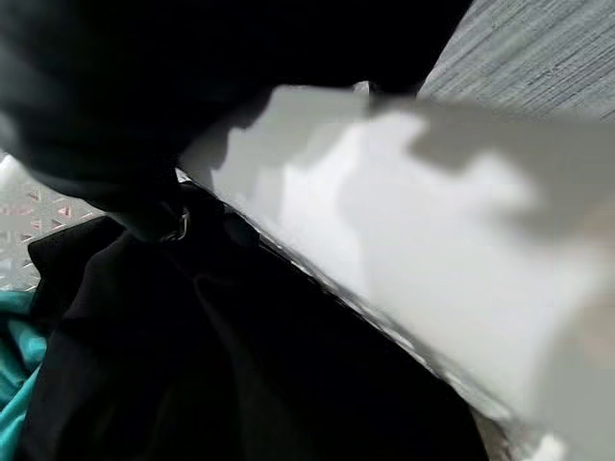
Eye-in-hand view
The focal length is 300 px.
Point <336, 301> is further than point <345, 154> by how much? Reply in plain English.

About 0.058 m.

Out of point <312, 284> and point <394, 327>, which is closer in? Reply in plain English.

Going with point <394, 327>.

Distance between point <345, 154> and point <390, 102> please
Reply in plain English.

About 0.013 m, straight-line.

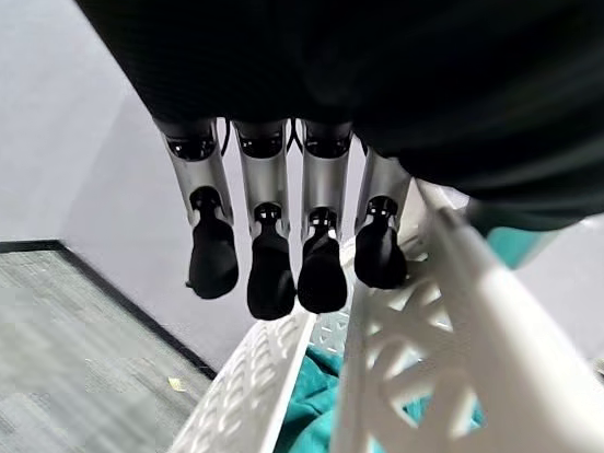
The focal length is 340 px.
Point <115, 419> is further than point <495, 252> by how much? Reply in plain English.

About 0.756 m.

Out of point <572, 276> and point <463, 321>, which is closer in? Reply in plain English.

Going with point <463, 321>.

Distance between point <572, 276> and point <115, 419> please
Reply in plain English.

About 1.311 m, straight-line.

